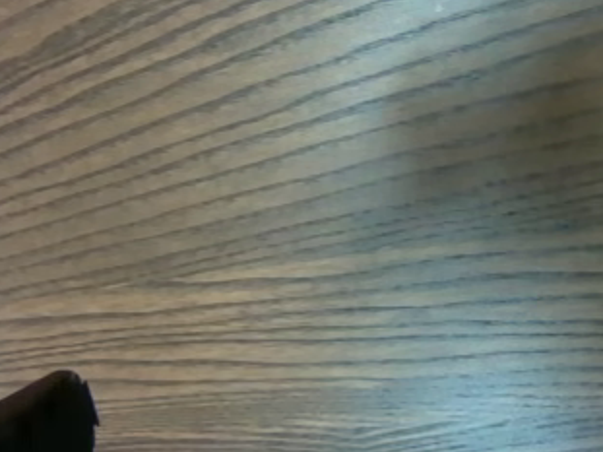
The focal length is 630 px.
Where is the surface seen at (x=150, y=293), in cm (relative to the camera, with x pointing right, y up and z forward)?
(-6.0, -2.7, 26.5)

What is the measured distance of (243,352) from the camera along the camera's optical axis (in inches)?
10.23

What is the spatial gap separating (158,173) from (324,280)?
7.5 cm

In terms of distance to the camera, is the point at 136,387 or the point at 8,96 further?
the point at 136,387

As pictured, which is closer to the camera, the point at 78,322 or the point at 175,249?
the point at 175,249

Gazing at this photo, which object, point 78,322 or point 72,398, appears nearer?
point 72,398

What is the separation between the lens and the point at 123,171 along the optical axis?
24.9 centimetres

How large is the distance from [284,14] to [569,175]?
4.22 inches

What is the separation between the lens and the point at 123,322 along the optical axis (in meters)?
0.28

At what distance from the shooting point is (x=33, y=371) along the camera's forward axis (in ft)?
0.99

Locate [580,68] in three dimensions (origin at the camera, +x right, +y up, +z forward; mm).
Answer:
(85, 48, 181)

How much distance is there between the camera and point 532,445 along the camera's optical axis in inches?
9.13

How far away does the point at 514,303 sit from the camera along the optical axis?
215mm

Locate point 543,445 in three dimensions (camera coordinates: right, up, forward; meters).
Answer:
(0.090, -0.081, 0.230)

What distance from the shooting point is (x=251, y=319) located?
253mm

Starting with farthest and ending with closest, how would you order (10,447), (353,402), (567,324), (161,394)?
(161,394)
(353,402)
(567,324)
(10,447)

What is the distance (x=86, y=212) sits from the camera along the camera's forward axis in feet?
0.86

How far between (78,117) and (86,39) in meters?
0.03

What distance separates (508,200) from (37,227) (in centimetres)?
18.9

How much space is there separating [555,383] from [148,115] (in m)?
0.18

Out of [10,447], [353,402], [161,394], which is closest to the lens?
[10,447]

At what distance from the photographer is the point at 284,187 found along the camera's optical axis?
0.23 meters

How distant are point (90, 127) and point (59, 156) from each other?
20 mm
